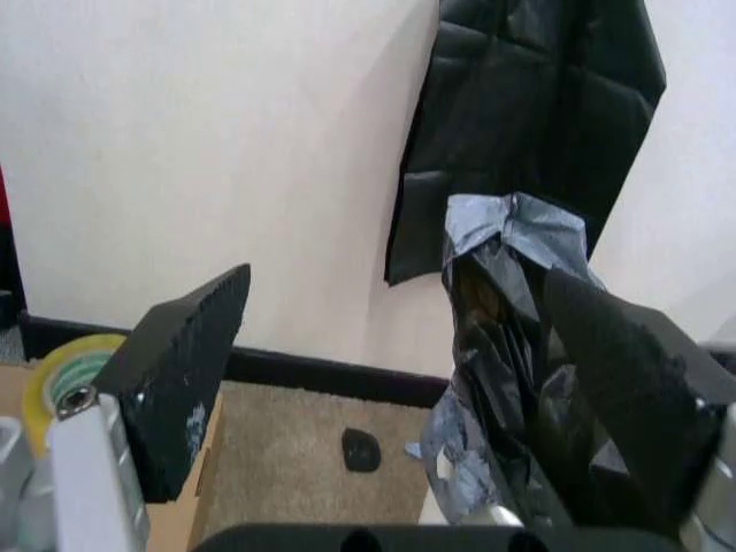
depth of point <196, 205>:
19.4 inches
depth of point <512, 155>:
19.1 inches
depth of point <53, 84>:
16.6 inches
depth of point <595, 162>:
18.6 inches
